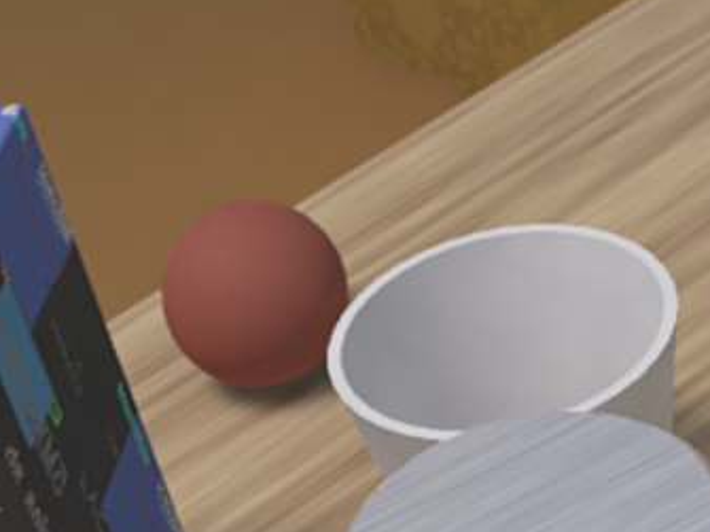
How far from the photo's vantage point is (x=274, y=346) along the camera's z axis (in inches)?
24.56

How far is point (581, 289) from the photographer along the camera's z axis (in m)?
0.55

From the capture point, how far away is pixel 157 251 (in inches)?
78.63

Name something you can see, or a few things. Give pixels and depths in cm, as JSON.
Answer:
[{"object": "ball", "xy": [255, 293], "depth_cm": 61.8}]

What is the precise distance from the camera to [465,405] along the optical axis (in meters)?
0.57
